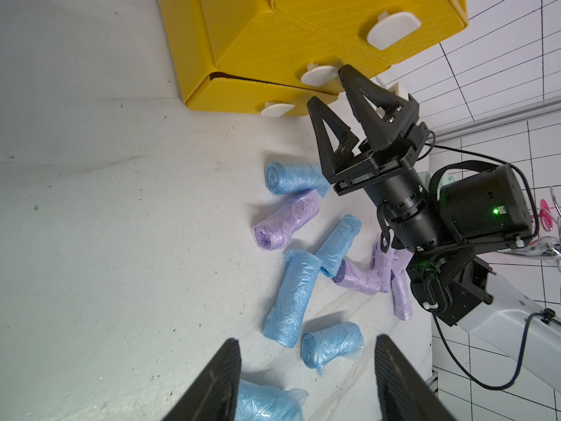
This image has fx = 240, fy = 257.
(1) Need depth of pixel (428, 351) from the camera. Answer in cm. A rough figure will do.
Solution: 65cm.
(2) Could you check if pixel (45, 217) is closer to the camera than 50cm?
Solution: yep
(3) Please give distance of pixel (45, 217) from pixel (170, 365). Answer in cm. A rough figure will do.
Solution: Around 15cm, point to point.
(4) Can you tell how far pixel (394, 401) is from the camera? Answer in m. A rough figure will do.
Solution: Its depth is about 0.07m.
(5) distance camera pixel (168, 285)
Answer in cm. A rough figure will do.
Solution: That's 24cm.
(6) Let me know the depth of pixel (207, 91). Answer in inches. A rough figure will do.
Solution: The camera is 9in from pixel (207, 91).
